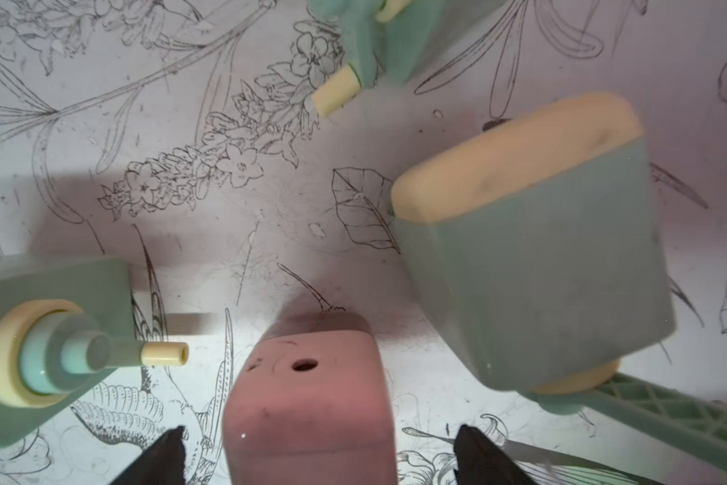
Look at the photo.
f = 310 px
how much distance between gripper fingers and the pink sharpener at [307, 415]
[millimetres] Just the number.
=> 13
